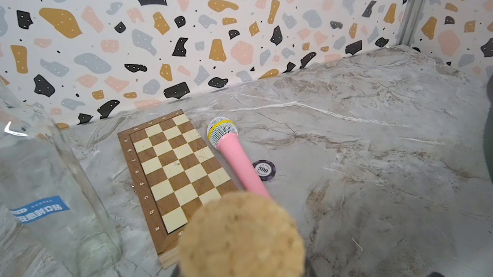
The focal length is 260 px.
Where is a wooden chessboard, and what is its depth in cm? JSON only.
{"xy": [178, 175], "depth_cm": 37.6}
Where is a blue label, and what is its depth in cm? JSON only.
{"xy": [32, 212], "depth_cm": 22.4}
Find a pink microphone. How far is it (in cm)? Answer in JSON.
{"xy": [222, 130], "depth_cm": 42.1}
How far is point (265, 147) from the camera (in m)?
0.45
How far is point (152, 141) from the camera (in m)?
0.43
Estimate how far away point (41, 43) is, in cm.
45.8
